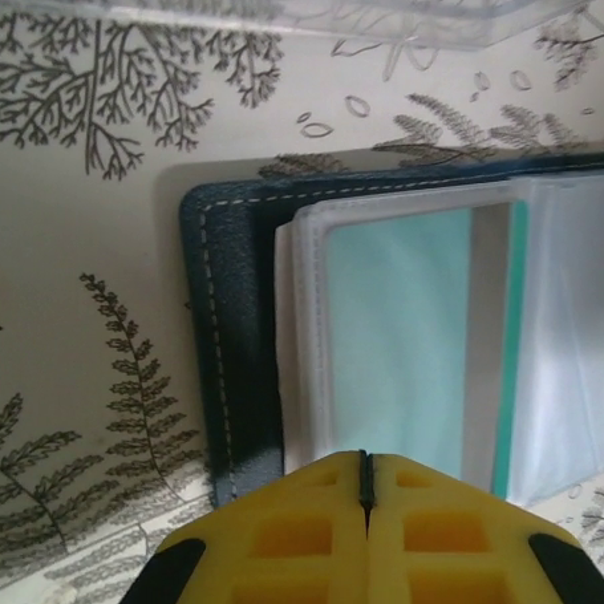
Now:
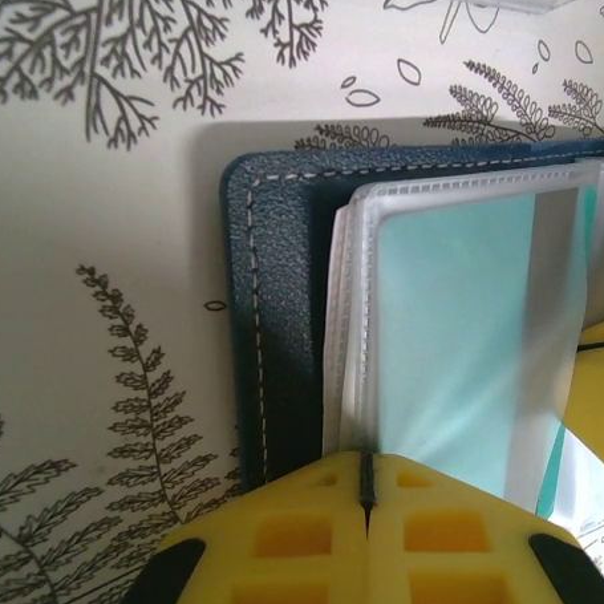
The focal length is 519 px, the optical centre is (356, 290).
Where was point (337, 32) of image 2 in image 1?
[293, 77]
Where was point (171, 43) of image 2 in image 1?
[153, 94]
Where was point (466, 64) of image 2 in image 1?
[410, 97]
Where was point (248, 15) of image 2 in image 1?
[216, 68]
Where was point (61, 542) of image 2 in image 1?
[69, 500]
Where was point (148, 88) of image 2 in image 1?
[134, 131]
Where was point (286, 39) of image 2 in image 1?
[248, 85]
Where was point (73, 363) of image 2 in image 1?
[78, 352]
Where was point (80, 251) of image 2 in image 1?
[82, 262]
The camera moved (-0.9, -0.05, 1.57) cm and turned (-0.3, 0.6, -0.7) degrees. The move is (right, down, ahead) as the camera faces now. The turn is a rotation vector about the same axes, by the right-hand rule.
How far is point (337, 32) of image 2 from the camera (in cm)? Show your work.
In image 1: (293, 77)
Lens distortion: small
Without the rotation = (293, 77) rotated by (0.3, -0.6, 0.7) degrees = (290, 73)
Disparity in x = 290 - 337 = -47 px
Pixels from centre = 290 - 356 = -66 px
Depth = (focal length * move right - pixels from centre * move ahead) / disparity = (519 * (-0.9) - (-66) * 1.57) / (-47) = (-467.1 - (-103.62)) / (-47) = -363.48 / (-47) = 7.7 cm
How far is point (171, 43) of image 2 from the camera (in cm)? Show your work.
In image 1: (153, 94)
Lens distortion: small
Without the rotation = (153, 94) rotated by (0.3, -0.6, 0.7) degrees = (149, 88)
Disparity in y = 88 - 43 = 45 px
Pixels from centre = 88 - 290 = -202 px
Depth = (focal length * move down - pixels from centre * move ahead) / disparity = (519 * (-0.05) - (-202) * 1.57) / 45 = (-25.95 - (-317.14)) / 45 = 291.19 / 45 = 6.5 cm
